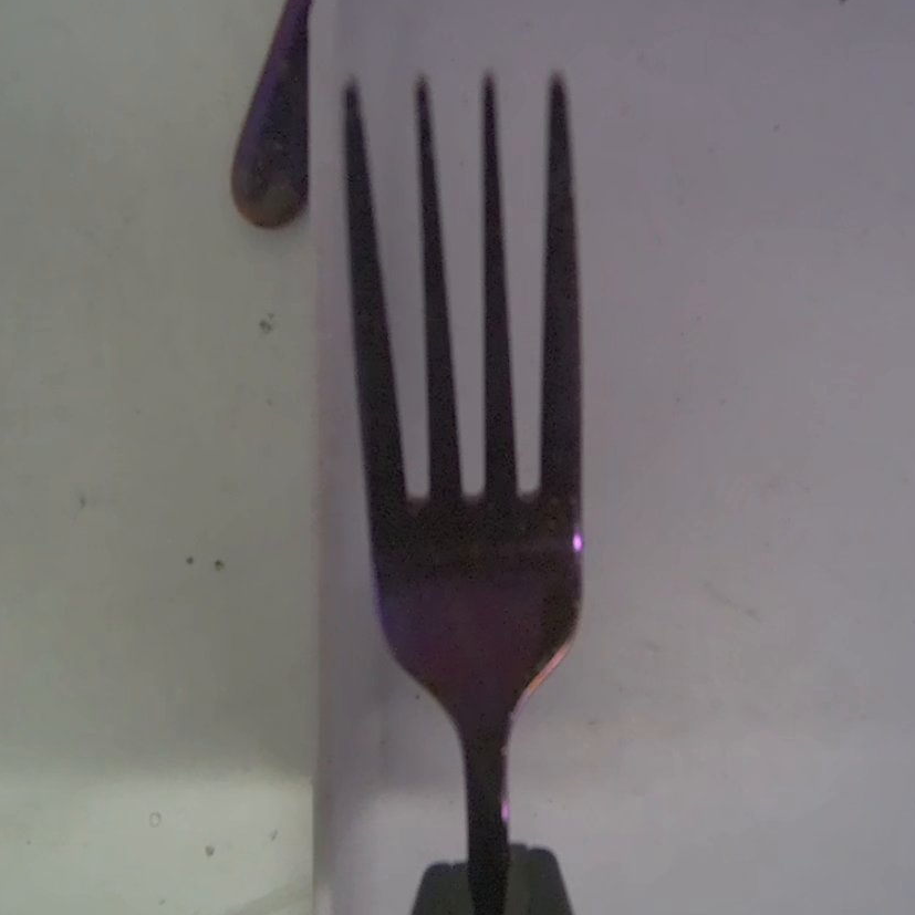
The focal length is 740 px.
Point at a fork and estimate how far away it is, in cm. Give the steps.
Position in the image: (471, 559)
Edges: (379, 608), (580, 599)
Span in pixels = sqrt((580 - 379)^2 + (608 - 599)^2) = 201 px
Physical span ≈ 2.3 cm
Distance = focal length * physical span / span in pixels = 740 * 2.3 / 201 = 8.5 cm
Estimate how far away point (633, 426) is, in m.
0.113
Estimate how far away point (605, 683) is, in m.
0.121
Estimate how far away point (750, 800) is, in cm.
12.7
